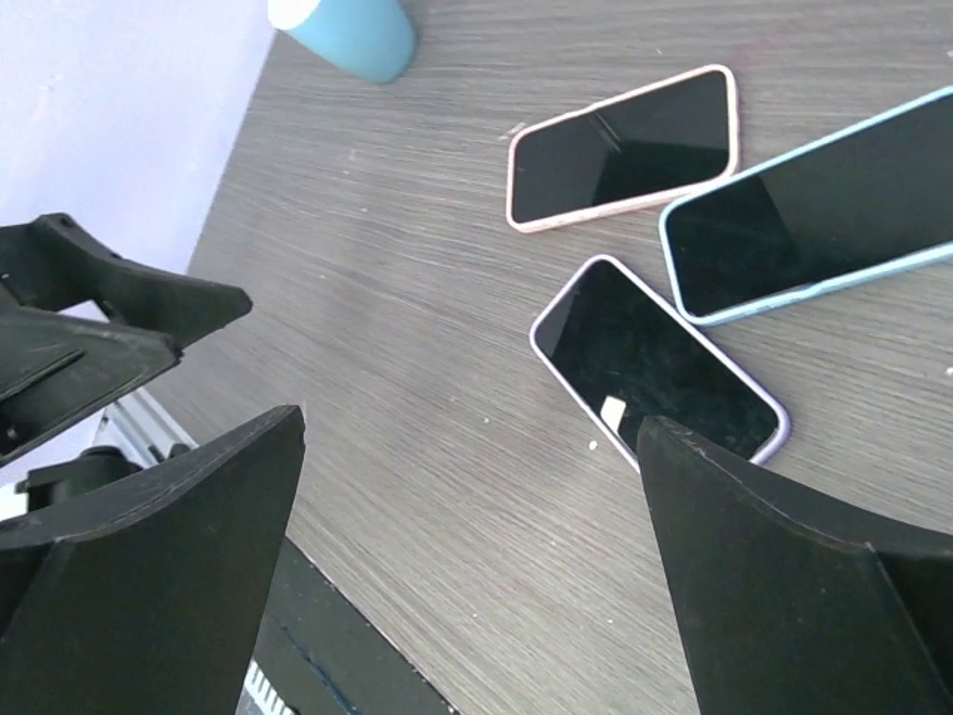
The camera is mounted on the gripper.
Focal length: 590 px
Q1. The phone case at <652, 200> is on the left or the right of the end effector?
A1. I'm going with right.

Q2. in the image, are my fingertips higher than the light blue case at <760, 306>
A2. No.

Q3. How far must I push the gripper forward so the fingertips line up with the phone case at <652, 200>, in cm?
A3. Roughly 20.8 cm ahead of the tips.

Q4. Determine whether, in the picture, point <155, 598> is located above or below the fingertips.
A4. Point <155, 598> appears below the fingertips in the picture.

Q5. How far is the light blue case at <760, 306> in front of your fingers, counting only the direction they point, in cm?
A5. 12.5 cm from the fingertips.

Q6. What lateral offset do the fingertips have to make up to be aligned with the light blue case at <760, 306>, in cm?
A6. Roughly 14.3 cm right.

